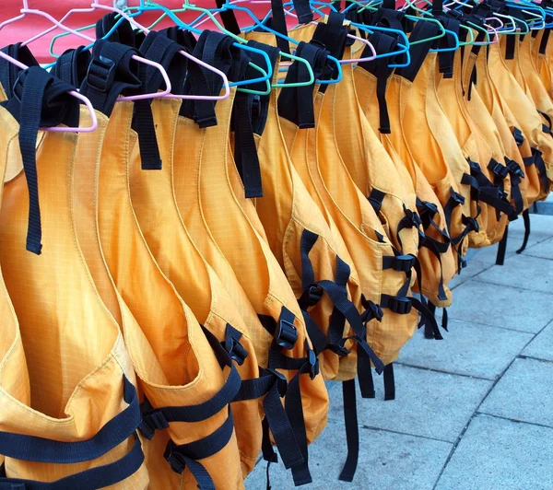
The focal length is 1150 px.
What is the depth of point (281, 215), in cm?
170.3
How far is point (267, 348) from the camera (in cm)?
157.7
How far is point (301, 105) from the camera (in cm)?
171.1
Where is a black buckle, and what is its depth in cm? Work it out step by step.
Position in the image: (311, 361)
Edge pixels: (306, 339), (314, 378)
Size in the image = √((314 - 306)² + (378 - 339)²) = 40 px
Actual size ≈ 5.5 cm
Depth = focal length × actual size / size in the image = 1150 × 5.5 / 40 = 158.1 cm
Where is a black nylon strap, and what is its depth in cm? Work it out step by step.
Position in the image: (293, 409)
Edge pixels: (282, 308), (295, 477)
Size in the image = √((295 - 282)² + (477 - 308)²) = 169 px
Actual size ≈ 22.9 cm
Depth = focal length × actual size / size in the image = 1150 × 22.9 / 169 = 155.8 cm
